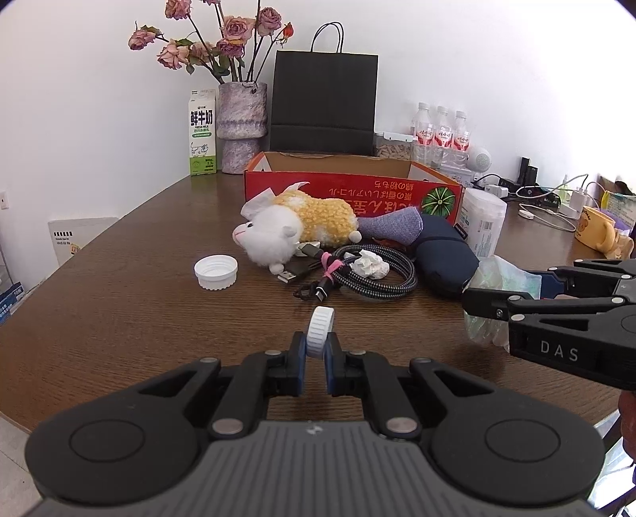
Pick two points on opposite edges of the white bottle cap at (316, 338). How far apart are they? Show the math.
Real size ≈ 2.8 cm
Endpoints: (310, 357), (327, 307)
Apparent size = √((327 - 310)² + (357 - 307)²) = 53 px
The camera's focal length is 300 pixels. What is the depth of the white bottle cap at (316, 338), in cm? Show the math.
Depth = focal length · real size / apparent size = 300 · 2.8 / 53 = 15.8 cm
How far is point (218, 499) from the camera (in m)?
0.04
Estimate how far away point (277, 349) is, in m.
0.20
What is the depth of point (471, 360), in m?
0.19
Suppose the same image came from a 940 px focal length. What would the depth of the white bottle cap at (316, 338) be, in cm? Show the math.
Depth = focal length · real size / apparent size = 940 · 2.8 / 53 = 49.7 cm
